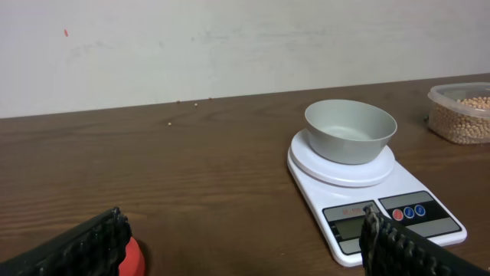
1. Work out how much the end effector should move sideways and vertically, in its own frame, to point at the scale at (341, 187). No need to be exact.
12 cm to the right and 12 cm down
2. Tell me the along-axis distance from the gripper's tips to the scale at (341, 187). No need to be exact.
18 cm
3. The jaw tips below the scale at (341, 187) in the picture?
yes
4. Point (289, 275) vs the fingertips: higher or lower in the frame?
lower
